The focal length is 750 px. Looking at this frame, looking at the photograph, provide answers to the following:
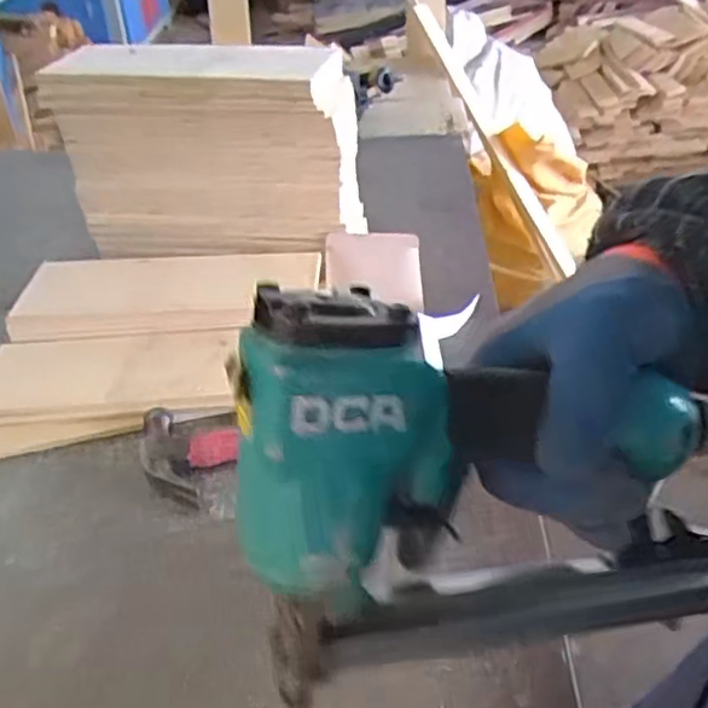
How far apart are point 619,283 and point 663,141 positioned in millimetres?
2500

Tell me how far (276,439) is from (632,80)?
8.744ft

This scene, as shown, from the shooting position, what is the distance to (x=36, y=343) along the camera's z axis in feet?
2.774

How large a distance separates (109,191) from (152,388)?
1.047ft

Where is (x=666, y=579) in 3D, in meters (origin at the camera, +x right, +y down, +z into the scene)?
(0.145, 0.105, 0.347)

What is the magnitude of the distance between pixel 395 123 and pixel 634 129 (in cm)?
138.5

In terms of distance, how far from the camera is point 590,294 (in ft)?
0.969

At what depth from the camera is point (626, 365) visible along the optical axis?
292 mm

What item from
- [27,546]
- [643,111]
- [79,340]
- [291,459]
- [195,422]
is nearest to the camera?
[291,459]

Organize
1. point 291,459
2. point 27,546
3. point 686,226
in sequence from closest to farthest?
point 291,459 → point 686,226 → point 27,546

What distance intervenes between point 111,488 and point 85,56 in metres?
0.566

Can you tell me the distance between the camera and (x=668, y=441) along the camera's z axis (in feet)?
1.005

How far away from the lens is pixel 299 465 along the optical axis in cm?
24.4

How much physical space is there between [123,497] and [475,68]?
1.629 meters

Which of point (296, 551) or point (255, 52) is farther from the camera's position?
point (255, 52)

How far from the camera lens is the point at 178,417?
76.6cm

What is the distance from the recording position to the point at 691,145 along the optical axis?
8.257 ft

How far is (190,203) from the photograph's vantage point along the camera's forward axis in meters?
0.954

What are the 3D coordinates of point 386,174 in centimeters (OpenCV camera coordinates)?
(4.8, -26.8, 111.4)

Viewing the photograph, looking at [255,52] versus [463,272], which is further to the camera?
[463,272]

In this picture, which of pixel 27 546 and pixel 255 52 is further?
pixel 255 52

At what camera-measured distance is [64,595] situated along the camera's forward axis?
63.7 centimetres

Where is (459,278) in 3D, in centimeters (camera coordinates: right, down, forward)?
(13.7, -9.8, 96.5)
